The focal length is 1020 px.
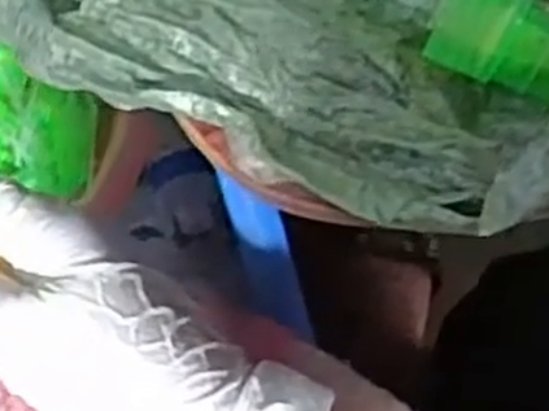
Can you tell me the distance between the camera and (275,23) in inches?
8.70

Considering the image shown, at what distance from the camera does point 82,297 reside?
0.304 metres

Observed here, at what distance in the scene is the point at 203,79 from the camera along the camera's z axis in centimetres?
22.2

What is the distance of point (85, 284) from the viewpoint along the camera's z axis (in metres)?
0.306

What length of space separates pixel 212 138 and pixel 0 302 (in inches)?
4.59

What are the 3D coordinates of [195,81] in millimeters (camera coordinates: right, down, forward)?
(-17, -26, 221)

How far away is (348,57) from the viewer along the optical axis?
218 mm

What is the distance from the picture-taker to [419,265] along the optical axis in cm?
69.2

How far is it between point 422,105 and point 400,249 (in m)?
0.477

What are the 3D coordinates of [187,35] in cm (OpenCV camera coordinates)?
(-1.9, -3.6, 22.3)

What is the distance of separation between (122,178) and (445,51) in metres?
0.241

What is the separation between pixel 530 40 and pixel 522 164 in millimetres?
38

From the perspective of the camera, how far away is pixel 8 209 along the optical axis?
1.073ft

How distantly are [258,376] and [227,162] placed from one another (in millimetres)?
107

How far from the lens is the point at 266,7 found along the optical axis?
0.725 ft

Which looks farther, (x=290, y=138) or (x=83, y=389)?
(x=83, y=389)

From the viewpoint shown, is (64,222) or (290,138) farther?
(64,222)

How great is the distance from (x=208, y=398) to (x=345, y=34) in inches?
5.08

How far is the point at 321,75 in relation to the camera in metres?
0.221

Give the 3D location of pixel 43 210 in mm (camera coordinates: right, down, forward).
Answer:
(-74, 2, 323)
